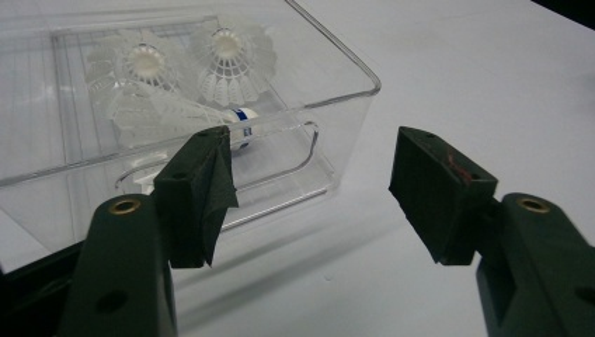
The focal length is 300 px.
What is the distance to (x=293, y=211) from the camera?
18.0 cm

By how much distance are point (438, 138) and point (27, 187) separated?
127 millimetres

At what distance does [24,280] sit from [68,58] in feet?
0.853

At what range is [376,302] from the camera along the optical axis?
152 millimetres

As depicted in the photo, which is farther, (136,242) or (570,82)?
(570,82)

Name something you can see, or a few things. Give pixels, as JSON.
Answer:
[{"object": "tray", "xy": [351, 90]}]

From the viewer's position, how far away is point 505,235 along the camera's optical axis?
6.7 centimetres

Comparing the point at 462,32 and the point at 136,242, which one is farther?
the point at 462,32

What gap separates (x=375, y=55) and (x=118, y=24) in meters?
0.261

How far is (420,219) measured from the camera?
0.308ft

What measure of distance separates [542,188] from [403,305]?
15.5 centimetres

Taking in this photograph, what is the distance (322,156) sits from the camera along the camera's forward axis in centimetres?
16.3

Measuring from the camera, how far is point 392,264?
6.56 inches

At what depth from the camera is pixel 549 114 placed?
0.291 meters

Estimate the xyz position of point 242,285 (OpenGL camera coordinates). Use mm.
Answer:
(-26, -57, -148)

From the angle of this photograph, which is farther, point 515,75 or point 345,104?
point 515,75

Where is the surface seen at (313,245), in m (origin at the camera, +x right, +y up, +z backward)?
(0.010, -0.043, -0.168)

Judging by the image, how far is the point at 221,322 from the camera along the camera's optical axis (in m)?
0.136
